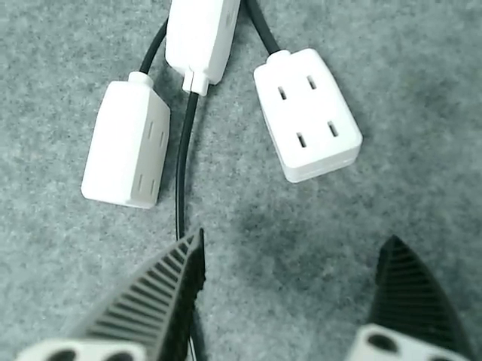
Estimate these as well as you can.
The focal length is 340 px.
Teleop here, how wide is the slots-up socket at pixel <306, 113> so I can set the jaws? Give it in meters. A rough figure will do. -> 0.03
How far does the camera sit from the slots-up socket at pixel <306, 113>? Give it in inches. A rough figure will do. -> 5
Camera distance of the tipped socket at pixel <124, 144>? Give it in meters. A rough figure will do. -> 0.13
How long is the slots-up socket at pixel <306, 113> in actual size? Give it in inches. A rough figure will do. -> 2
